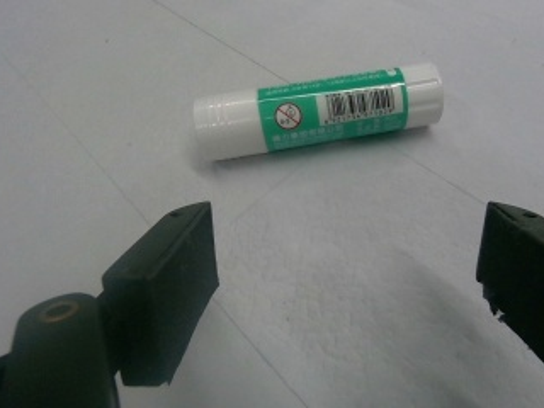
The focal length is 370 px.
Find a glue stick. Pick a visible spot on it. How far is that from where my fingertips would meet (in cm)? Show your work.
Where the fingertips would meet: pixel (343, 225), depth ≈ 11.2 cm
Glue stick: pixel (303, 114), depth ≈ 14.0 cm
Ahead = object depth − fingertip depth = 14.0 − 11.2 = 2.8 cm
Right of the fingertips ≈ -1.3 cm
Down from the fingertips ≈ -4.0 cm
Distance = √(ahead² + right² + down²) = √(2.8² + (-1.3)² + (-4.0)²) = 5.1 cm
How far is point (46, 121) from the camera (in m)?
0.18
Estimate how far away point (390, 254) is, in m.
0.13
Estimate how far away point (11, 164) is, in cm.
16.7
